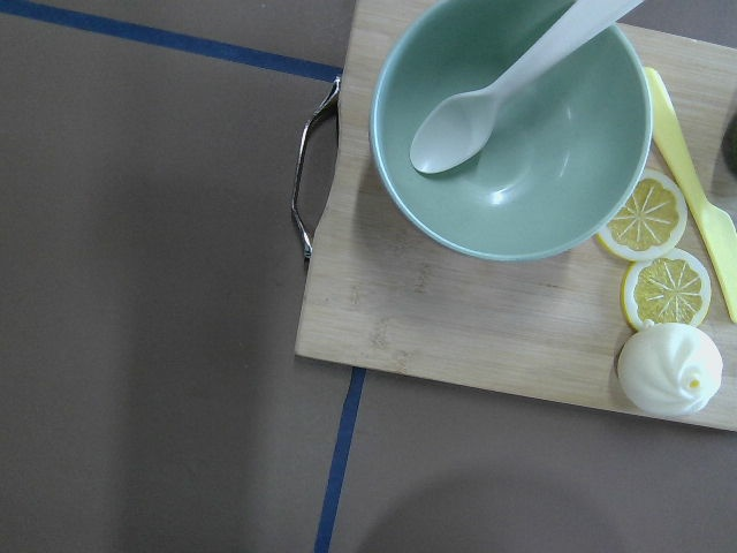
> How far from the bowl at x=553, y=195 is the spoon at x=461, y=116? Measure in m.
0.067
> How far away does the spoon at x=461, y=116 sit from the point where this was shot? Measure in m.
0.291
> Tell me how far into the scene the bowl at x=553, y=195 sits, measured from the camera. Measure in m.
0.296
> how far away is the spot at pixel x=65, y=247 from the spot at pixel x=492, y=524
Measure in m.
0.332
> In this picture, how far from the camera is the spot at pixel x=324, y=433? Measure in m.
0.349
